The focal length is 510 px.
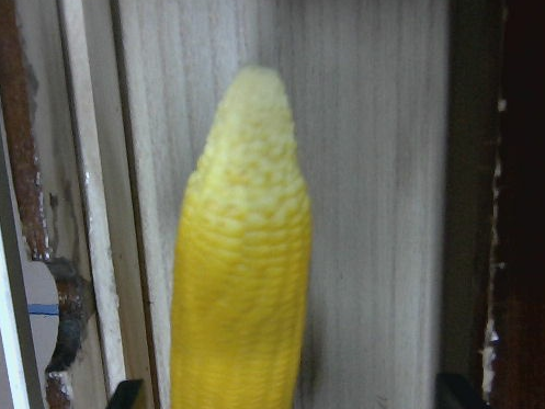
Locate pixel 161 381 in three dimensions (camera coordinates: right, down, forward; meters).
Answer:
(-0.040, 0.064, 0.181)

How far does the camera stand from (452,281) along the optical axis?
0.175 metres

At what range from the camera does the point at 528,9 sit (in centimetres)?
14.0

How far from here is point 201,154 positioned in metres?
0.163

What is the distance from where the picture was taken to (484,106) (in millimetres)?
152

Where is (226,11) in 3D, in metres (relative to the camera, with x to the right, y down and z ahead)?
(-0.015, -0.061, 0.159)

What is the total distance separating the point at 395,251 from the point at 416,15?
7.9 cm

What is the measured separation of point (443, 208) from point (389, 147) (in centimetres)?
2.7

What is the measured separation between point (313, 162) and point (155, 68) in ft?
0.195

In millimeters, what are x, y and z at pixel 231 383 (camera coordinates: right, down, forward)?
(-12, 51, 145)

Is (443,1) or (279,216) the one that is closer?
(279,216)

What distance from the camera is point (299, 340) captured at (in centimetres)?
14.9

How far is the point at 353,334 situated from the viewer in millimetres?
191

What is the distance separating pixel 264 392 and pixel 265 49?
0.345 ft

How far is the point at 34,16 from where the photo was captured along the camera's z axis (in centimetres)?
13.2

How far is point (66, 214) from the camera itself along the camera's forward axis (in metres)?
0.147

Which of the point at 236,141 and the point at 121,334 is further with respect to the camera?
the point at 121,334

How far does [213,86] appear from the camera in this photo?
0.530 feet

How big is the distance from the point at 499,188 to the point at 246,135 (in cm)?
7.4

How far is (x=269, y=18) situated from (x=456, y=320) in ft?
0.387

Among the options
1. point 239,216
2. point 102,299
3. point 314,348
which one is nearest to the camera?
point 239,216

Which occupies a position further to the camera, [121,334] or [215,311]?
[121,334]

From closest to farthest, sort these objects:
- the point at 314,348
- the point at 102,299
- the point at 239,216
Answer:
1. the point at 239,216
2. the point at 102,299
3. the point at 314,348
